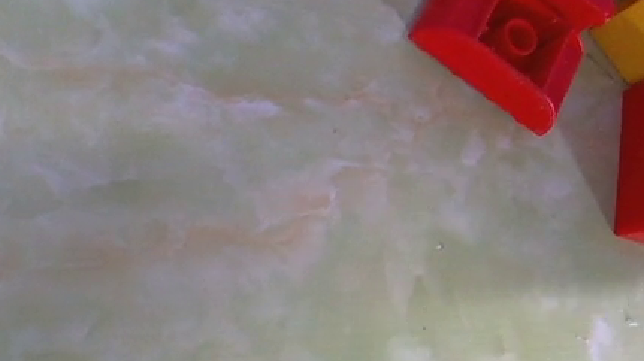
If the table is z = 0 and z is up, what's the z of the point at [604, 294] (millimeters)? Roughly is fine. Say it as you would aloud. Zero millimetres
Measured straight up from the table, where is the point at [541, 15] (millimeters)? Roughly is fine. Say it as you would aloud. Twenty-one millimetres
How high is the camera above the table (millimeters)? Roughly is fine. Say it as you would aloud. One hundred seventy-seven millimetres
